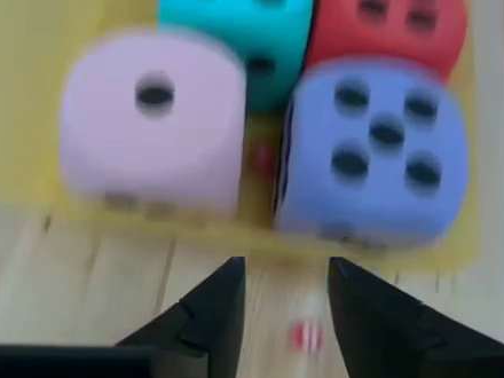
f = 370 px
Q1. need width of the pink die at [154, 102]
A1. 3.1 inches.

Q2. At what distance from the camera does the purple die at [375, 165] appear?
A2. 6.3 inches.

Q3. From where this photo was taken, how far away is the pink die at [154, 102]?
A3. 6.3 inches.

